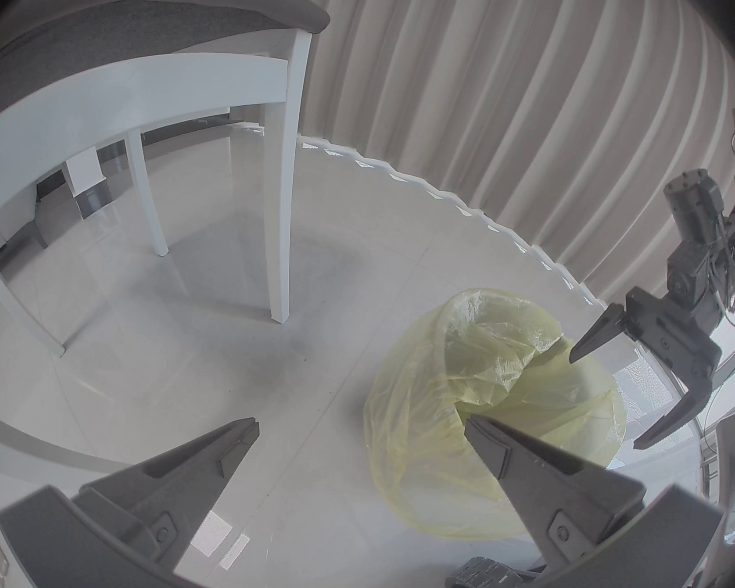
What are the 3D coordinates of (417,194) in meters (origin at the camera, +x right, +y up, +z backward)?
(0.251, 0.490, -1.066)

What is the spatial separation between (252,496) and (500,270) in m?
0.96

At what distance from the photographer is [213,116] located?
1.19 metres

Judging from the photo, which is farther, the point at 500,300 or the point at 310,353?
the point at 310,353

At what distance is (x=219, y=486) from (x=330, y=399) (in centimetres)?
31.2

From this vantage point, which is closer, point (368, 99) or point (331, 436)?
point (331, 436)

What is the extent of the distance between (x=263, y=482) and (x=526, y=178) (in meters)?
1.37

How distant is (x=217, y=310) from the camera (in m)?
0.39

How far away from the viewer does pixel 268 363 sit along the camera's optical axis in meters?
0.36

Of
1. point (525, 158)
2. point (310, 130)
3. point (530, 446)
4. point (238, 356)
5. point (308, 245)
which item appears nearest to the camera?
point (530, 446)

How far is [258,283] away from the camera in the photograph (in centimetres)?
46.1

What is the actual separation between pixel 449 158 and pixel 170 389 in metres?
1.33

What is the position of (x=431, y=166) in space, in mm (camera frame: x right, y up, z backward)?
(346, 684, -1111)

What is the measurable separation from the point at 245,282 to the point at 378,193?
70.1cm

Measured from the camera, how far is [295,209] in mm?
692

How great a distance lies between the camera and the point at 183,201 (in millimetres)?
579

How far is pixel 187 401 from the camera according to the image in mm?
270

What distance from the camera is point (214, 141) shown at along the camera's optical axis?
3.295 ft

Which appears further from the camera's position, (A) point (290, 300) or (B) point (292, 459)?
(A) point (290, 300)

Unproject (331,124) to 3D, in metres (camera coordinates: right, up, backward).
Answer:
(-0.200, 0.993, -1.142)

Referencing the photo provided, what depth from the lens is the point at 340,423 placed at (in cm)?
32.9

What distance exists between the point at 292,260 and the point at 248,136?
1267 mm

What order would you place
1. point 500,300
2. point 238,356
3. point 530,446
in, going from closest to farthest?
point 530,446 < point 500,300 < point 238,356
